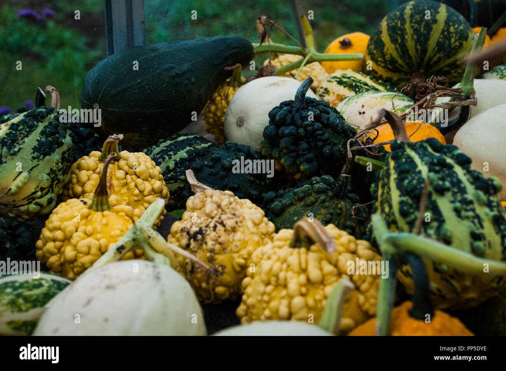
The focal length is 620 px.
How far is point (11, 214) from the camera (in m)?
0.48
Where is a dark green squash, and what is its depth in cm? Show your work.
Location: (160, 85)
Edges: (85, 108), (251, 47)
Size in the image = √((251 - 85)² + (108 - 47)²) = 177 px
Physical size ≈ 18.3 cm
Distance = focal length × physical size / size in the image = 620 × 18.3 / 177 = 64.1 cm
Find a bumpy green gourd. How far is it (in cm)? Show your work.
Location: (306, 136)
Edges: (274, 108), (341, 167)
Size in the image = √((341 - 274)² + (167 - 108)²) = 89 px
Physical size ≈ 8.1 cm
Distance = focal length × physical size / size in the image = 620 × 8.1 / 89 = 56.4 cm
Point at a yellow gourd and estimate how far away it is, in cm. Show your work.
Location: (308, 276)
Edges: (243, 285), (380, 263)
Size in the image = √((380 - 243)² + (285 - 263)²) = 139 px
Physical size ≈ 9.1 cm
Distance = focal length × physical size / size in the image = 620 × 9.1 / 139 = 40.6 cm
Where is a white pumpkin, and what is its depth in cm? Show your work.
Location: (124, 304)
Edges: (47, 308), (195, 299)
Size in the image = √((195 - 47)² + (308 - 299)²) = 148 px
Physical size ≈ 9.0 cm
Distance = focal length × physical size / size in the image = 620 × 9.0 / 148 = 37.7 cm
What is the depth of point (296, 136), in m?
0.55
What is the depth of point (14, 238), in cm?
46.4
